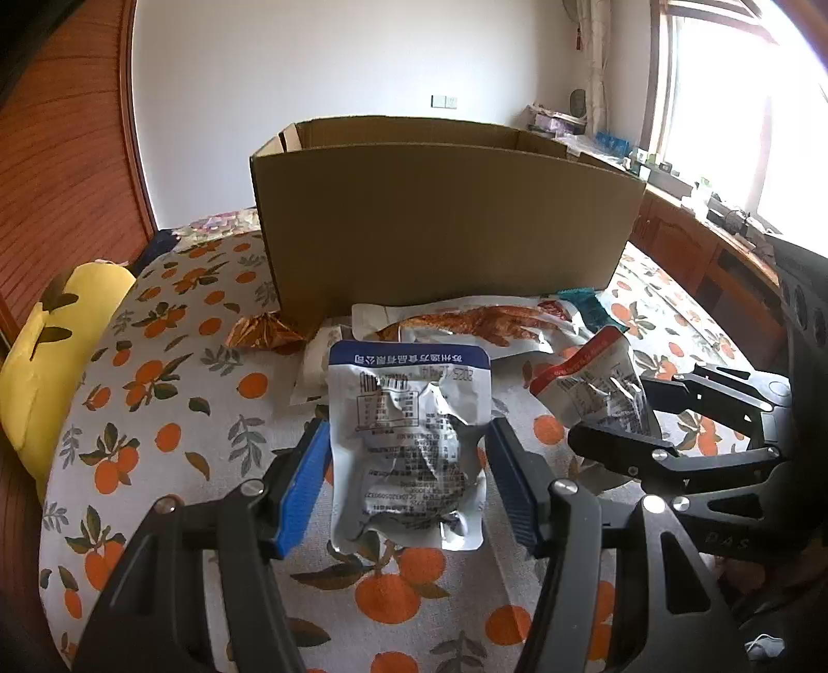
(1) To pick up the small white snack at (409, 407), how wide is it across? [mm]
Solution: 54
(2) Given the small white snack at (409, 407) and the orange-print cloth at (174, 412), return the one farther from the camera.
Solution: orange-print cloth
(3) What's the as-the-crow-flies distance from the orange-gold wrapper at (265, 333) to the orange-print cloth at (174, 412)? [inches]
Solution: 3.3
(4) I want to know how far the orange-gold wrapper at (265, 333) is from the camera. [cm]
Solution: 19.5
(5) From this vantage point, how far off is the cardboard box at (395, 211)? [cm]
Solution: 17.7
